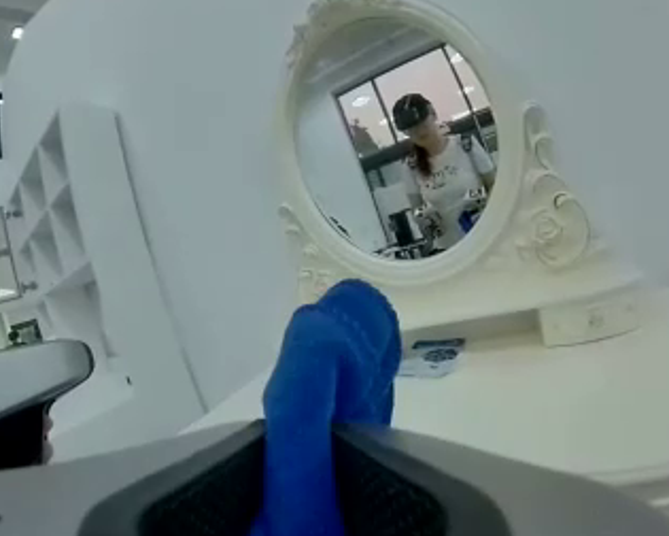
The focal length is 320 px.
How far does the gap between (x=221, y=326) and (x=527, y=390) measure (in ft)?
2.98

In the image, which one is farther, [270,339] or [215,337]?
[215,337]

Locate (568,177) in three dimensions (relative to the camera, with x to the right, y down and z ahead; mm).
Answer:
(451, -168, 543)

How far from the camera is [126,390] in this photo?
1.03 metres

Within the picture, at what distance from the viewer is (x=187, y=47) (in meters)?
0.88

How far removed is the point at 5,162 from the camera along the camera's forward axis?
1677 mm

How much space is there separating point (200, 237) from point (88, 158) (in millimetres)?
582

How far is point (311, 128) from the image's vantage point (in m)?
0.78

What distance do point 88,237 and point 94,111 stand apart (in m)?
0.55

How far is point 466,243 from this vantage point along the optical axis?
647 millimetres

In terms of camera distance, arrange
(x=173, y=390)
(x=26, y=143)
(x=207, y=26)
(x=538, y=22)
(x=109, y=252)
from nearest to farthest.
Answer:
1. (x=538, y=22)
2. (x=207, y=26)
3. (x=109, y=252)
4. (x=173, y=390)
5. (x=26, y=143)

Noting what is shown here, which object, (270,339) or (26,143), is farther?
(26,143)

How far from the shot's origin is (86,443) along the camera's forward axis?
76.4 cm

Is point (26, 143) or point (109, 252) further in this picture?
point (26, 143)

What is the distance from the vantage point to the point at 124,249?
1.05 meters

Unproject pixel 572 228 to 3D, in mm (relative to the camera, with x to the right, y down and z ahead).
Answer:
(458, -72, 551)

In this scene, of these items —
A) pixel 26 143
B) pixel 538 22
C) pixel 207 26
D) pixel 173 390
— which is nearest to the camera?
pixel 538 22

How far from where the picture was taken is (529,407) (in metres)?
0.38

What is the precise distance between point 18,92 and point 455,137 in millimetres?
3203

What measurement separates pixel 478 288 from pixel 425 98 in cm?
42.5

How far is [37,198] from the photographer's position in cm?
125.6

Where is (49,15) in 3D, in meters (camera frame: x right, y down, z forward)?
(-1.888, -1.735, 1.334)

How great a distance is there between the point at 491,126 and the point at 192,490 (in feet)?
2.41
